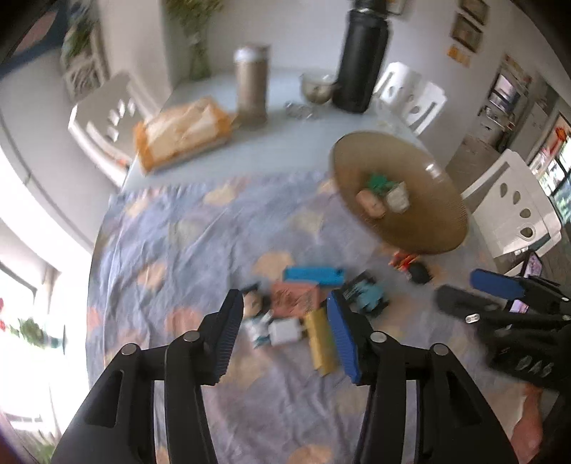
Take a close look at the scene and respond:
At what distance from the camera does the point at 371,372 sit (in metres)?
0.062

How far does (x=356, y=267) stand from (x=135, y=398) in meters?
0.294

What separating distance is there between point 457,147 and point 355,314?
1972 mm

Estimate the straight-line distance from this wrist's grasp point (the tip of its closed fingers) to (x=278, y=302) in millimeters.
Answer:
122

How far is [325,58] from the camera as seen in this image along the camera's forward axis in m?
0.727

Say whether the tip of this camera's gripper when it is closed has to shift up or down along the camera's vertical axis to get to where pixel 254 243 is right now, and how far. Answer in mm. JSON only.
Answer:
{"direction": "up", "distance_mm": 27}

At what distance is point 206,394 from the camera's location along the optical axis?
194 millimetres

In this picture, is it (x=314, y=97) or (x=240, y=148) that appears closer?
(x=240, y=148)

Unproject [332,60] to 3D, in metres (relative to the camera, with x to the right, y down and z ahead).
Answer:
(0.226, -0.811, 0.738)

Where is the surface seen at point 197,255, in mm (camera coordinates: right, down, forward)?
(-117, 24, 285)

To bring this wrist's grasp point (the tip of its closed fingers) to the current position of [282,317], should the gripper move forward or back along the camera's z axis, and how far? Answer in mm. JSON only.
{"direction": "forward", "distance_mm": 107}

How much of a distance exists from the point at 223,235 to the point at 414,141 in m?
0.587

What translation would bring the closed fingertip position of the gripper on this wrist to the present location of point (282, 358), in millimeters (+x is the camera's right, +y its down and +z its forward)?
(0, 105, 97)

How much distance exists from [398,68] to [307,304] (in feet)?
3.236

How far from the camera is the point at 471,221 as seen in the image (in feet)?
1.220

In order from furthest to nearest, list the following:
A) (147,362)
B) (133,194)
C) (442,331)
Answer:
(133,194)
(442,331)
(147,362)

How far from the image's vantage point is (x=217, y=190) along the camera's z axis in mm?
348

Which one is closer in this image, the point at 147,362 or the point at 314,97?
the point at 147,362

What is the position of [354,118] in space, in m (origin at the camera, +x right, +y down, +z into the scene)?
(0.203, -0.342, 0.535)

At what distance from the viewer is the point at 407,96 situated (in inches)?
24.77

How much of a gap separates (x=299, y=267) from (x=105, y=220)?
0.345 m

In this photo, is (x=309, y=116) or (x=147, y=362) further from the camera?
(x=309, y=116)

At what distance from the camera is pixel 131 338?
214 millimetres

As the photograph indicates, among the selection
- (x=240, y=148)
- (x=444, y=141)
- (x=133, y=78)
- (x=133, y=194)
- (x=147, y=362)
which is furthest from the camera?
(x=444, y=141)

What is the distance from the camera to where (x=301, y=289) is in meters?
0.256

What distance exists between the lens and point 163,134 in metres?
0.328

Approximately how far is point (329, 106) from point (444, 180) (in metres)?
0.403
